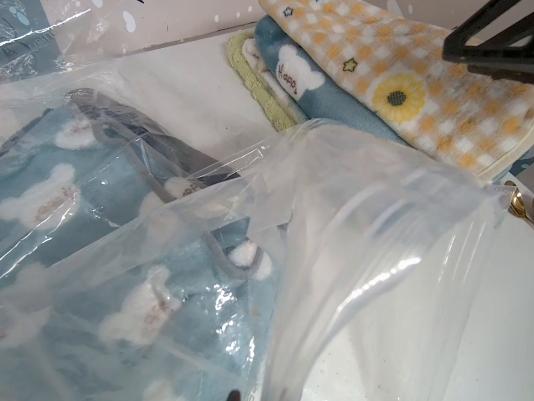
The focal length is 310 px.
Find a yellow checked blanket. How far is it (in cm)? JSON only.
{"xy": [426, 95], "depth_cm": 31.5}
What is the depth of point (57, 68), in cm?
42.3
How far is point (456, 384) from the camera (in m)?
0.320
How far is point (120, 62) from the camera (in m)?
0.449
